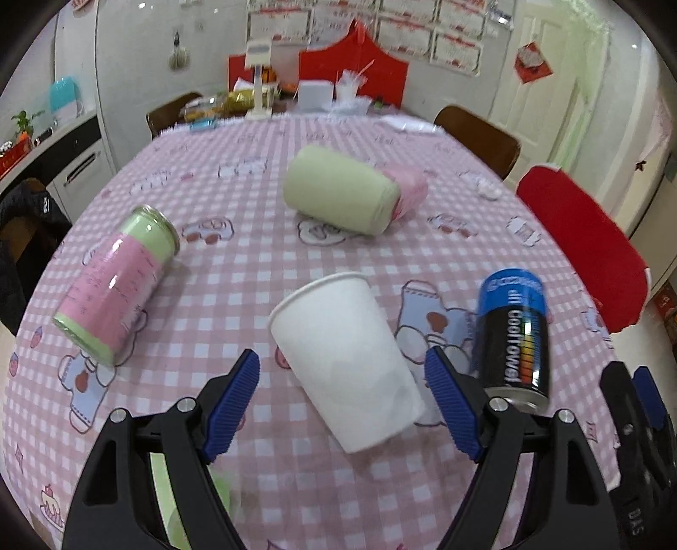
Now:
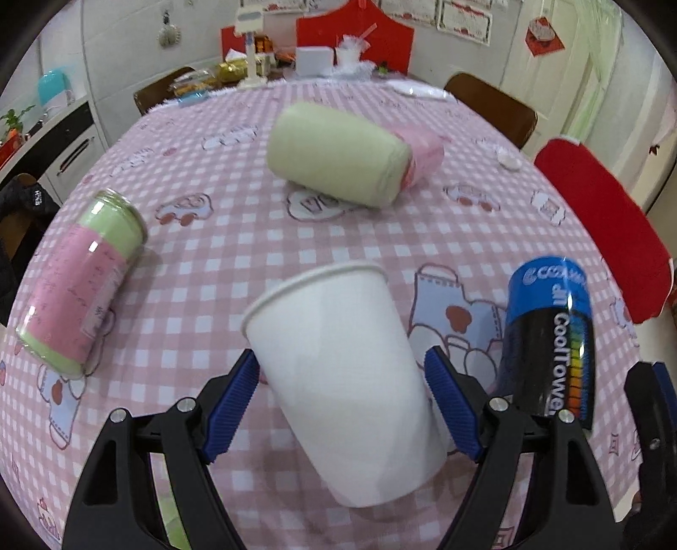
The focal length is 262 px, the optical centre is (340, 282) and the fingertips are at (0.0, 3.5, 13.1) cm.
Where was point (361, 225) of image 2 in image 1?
[358, 249]
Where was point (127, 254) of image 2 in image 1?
[163, 263]
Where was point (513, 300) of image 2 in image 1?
[480, 305]
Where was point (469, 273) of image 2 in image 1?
[447, 287]
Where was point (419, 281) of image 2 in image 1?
[405, 293]
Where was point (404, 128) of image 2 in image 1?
[395, 166]
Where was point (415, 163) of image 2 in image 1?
[403, 199]
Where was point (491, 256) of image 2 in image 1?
[466, 273]
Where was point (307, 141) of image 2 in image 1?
[317, 180]
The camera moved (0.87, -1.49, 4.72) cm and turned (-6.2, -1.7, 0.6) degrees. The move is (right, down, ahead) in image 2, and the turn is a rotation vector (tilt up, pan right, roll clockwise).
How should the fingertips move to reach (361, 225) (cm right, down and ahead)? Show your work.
Same point in image 1: (358, 249)
Lens distortion: small
Corrected for the turn = (358, 249) rotated by (6.2, 1.7, -0.6) degrees = (366, 219)
Shift in y = 219 - 225 = -6 px, too small to triangulate
Depth ~ 20.9 cm
Right of the camera ~ 1.6 cm
Down from the camera ~ -4.7 cm
From the fingertips = (right, down, depth) - fingertips = (1.6, -4.7, 20.9) - (0.0, 3.5, 13.1) = (1.6, -8.2, 7.8) cm
Would the fingertips close on that exact spot? no
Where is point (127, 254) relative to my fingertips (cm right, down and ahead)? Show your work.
Same point in image 1: (163, 263)
Lens distortion: too large to triangulate
Depth ~ 14.8 cm
Right of the camera ~ -16.2 cm
Down from the camera ~ -2.2 cm
From the fingertips = (right, down, depth) - fingertips = (-16.2, -2.2, 14.8) - (0.0, 3.5, 13.1) = (-16.2, -5.7, 1.7) cm
Would the fingertips close on that exact spot? no
